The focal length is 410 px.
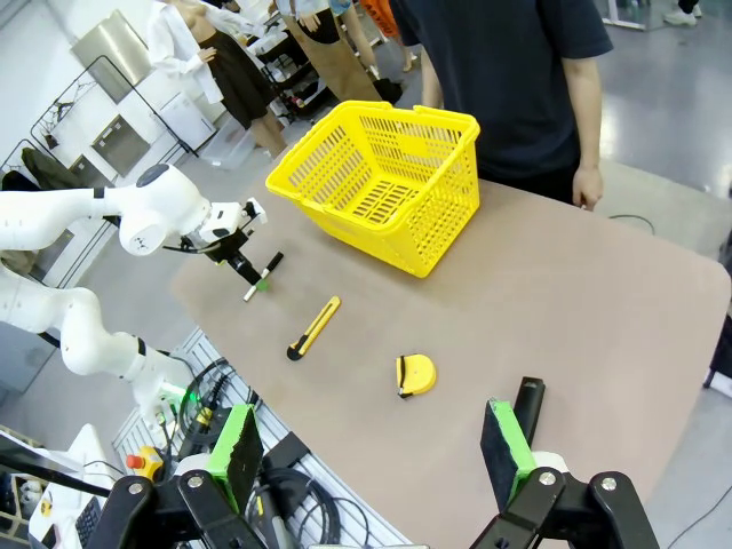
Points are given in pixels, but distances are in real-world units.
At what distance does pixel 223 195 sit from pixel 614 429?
305.0cm

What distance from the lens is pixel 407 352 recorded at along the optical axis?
2.173ft

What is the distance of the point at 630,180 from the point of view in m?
1.663

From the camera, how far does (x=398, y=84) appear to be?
2.890 meters

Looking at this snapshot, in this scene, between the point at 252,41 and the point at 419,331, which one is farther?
the point at 252,41

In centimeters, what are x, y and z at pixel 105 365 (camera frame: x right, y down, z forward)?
(-57.7, 17.8, 78.8)

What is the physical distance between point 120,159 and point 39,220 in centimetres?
360.1

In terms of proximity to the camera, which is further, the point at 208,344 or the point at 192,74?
the point at 192,74

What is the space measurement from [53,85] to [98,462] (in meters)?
3.563

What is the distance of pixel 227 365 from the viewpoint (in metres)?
1.019

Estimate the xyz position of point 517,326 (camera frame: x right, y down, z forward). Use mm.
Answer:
(230, 63, 601)

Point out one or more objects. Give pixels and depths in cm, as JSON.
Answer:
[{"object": "basket", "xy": [378, 182], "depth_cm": 91.2}]

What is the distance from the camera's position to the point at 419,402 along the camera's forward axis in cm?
60.6

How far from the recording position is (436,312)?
67.8 cm

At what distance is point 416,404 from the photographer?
0.607m

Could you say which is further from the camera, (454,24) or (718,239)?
(718,239)

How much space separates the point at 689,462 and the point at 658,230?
0.981m

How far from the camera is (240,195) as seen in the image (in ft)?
9.482
